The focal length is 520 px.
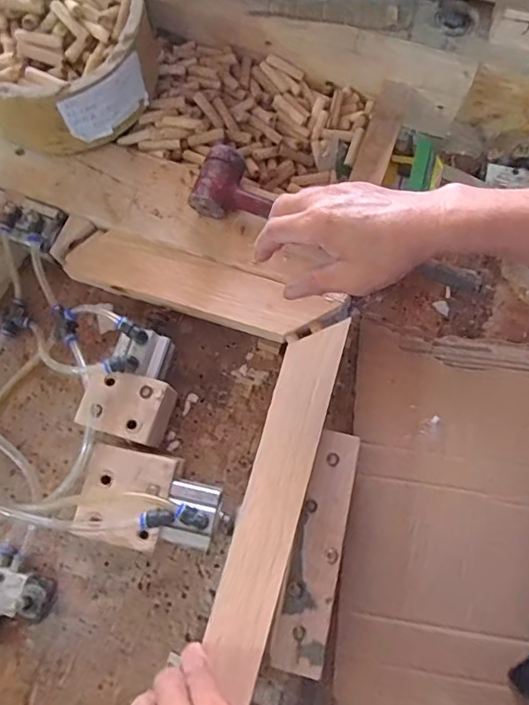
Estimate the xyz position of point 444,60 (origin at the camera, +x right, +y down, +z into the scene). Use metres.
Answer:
(0.205, -0.332, 0.567)

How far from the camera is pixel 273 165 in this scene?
623mm

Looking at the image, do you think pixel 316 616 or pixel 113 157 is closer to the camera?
pixel 316 616

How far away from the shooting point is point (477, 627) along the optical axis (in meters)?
0.542

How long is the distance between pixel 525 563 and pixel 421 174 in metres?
0.438

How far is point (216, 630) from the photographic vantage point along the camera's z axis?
46.1 cm

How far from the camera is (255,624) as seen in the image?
0.467m

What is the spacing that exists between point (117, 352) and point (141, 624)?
265mm

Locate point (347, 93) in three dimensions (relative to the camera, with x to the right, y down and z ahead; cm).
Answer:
(10.4, -32.6, 62.9)

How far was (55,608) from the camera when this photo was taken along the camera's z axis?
1.768ft

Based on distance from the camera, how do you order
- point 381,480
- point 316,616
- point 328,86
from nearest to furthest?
point 316,616, point 381,480, point 328,86

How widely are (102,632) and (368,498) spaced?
29.2 cm

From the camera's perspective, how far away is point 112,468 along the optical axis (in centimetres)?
50.7

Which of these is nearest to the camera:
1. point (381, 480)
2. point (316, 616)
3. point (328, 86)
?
point (316, 616)

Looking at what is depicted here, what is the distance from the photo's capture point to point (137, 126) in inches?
23.48

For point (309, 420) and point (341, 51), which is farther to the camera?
point (341, 51)

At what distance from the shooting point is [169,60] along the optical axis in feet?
2.012

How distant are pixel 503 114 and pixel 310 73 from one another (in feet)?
0.815

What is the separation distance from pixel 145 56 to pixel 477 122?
0.432 meters

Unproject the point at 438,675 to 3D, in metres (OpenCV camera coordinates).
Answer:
(0.159, 0.293, 0.526)

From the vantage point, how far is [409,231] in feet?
1.256

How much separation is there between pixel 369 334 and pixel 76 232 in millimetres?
356

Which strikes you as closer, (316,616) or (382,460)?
(316,616)
